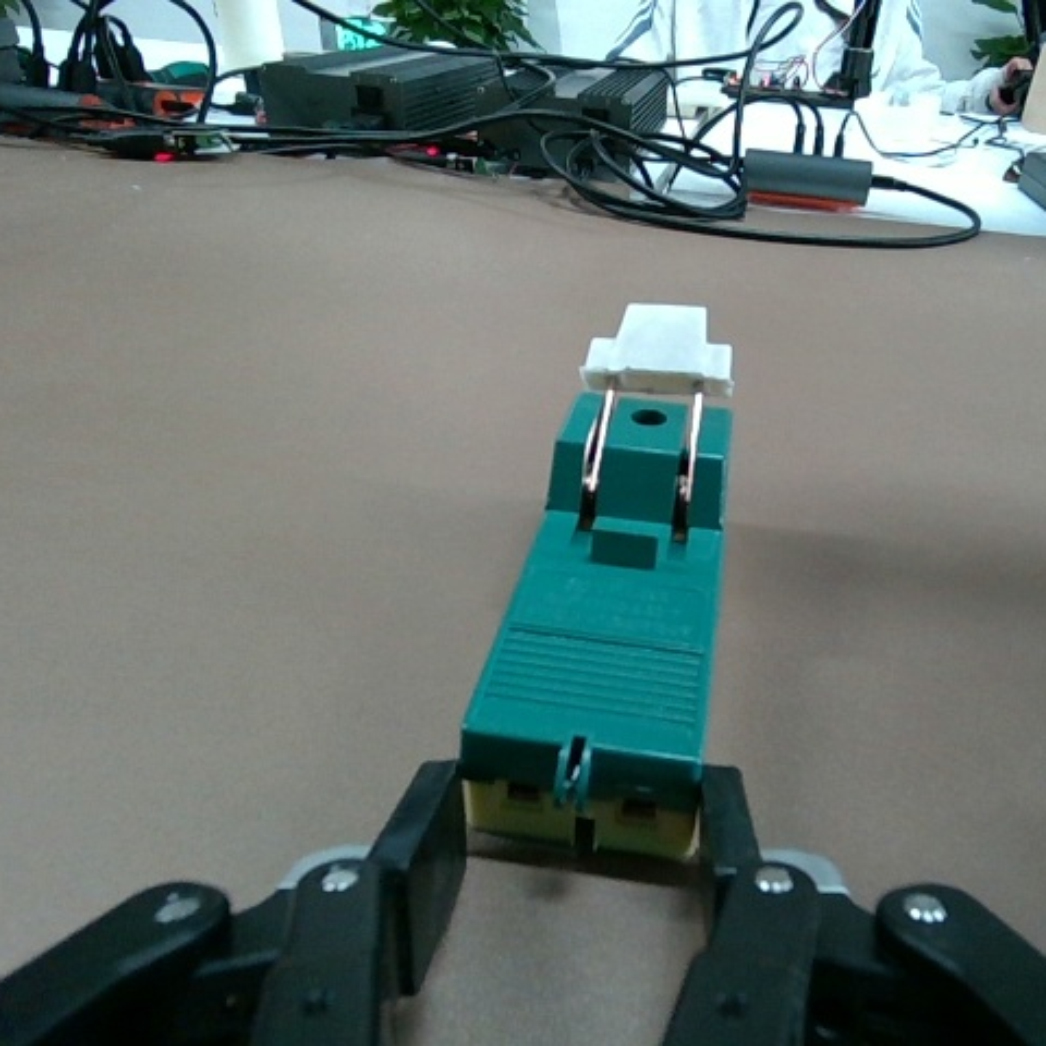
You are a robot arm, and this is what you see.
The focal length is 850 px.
Wider than 0.7 inches? I mean the narrow dark green load switch. (yes/no)

Yes

Camera-to-narrow dark green load switch range? (Unit: inches) Round it.

Approximately 6 inches

